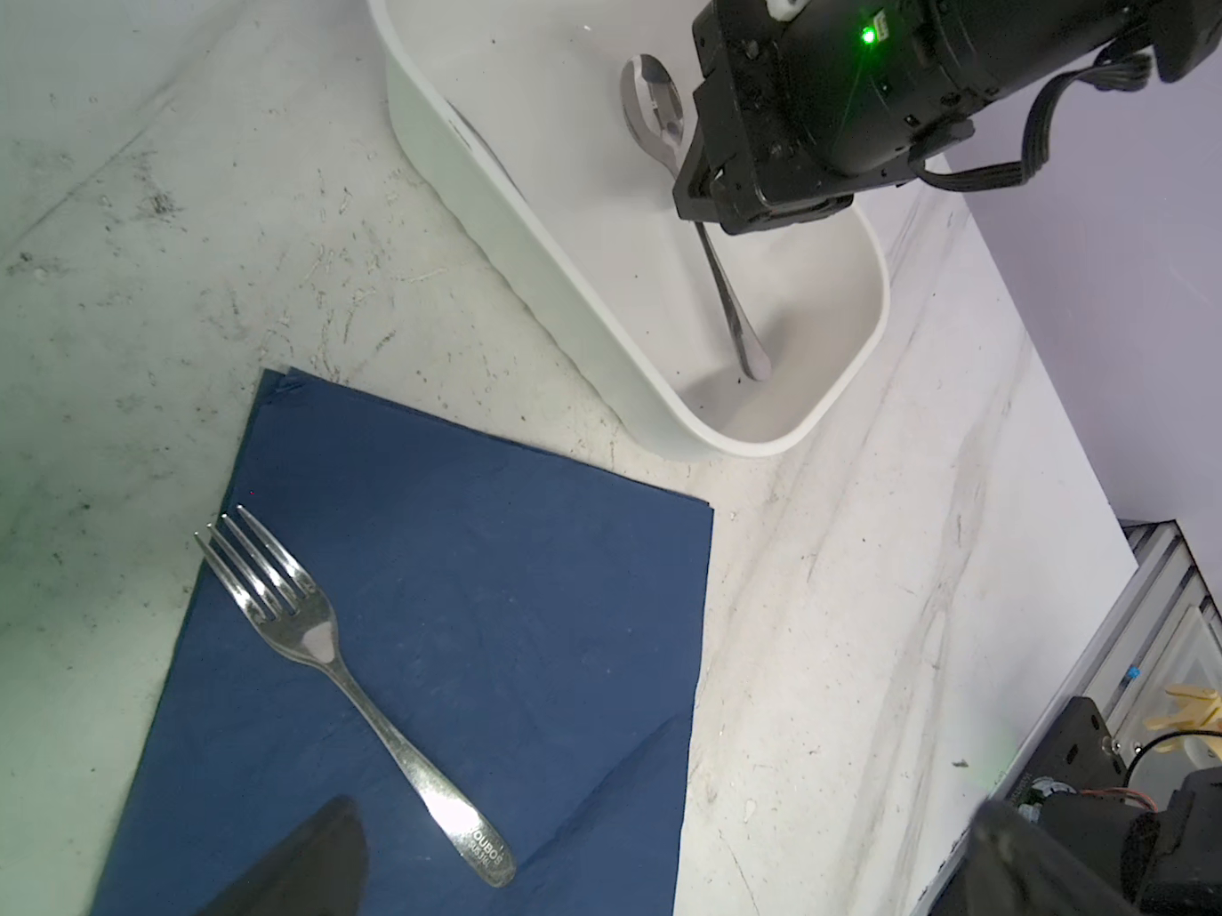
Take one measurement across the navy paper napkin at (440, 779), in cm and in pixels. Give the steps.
Physical size: about 20.6 cm
Opposite edges: (163, 690), (679, 856)
Size in pixels = sqrt((679 - 163)^2 + (856 - 690)^2) = 542 px
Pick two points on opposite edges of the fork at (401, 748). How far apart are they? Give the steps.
Physical size: about 16.8 cm
Opposite edges: (217, 521), (510, 882)
Size in pixels = sqrt((510 - 217)^2 + (882 - 521)^2) = 465 px
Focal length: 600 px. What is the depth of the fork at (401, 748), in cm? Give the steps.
Distance from the camera = focal length * physical size / size in pixels = 600 * 16.8 / 465 = 21.7 cm
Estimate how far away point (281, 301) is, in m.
0.241
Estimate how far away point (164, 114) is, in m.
0.234
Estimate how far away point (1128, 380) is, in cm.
50.5
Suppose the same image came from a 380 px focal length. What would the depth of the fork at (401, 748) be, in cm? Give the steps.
Distance from the camera = focal length * physical size / size in pixels = 380 * 16.8 / 465 = 13.7 cm
